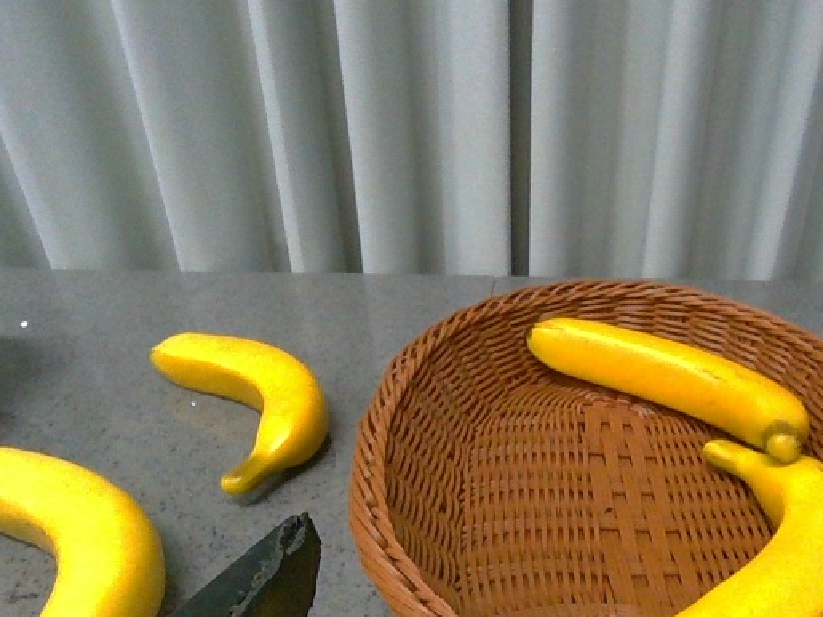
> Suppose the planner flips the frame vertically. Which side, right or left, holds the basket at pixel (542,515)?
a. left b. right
b. right
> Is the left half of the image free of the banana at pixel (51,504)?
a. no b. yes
a. no
